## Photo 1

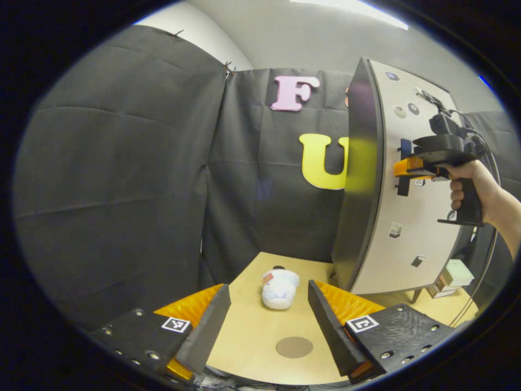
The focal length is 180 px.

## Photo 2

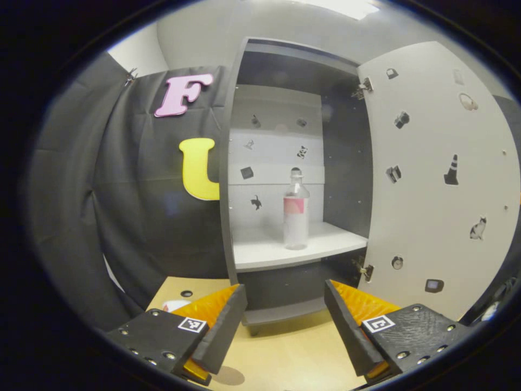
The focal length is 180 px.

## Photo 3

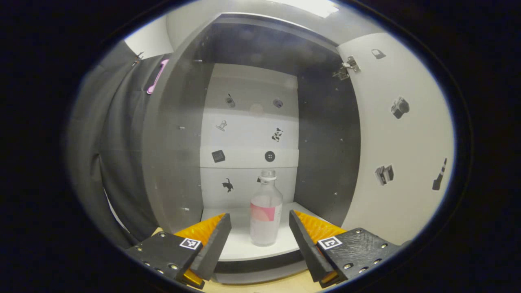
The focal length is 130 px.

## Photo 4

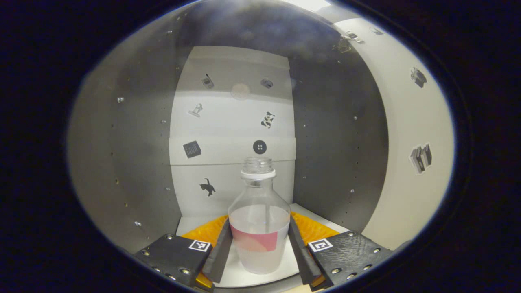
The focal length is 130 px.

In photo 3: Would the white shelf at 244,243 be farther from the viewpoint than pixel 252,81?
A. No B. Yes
A.
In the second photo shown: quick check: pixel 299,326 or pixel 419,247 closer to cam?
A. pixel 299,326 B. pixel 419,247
B.
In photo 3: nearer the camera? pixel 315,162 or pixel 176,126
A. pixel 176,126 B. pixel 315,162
A.
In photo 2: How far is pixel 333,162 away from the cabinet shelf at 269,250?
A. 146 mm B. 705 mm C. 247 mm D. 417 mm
D.
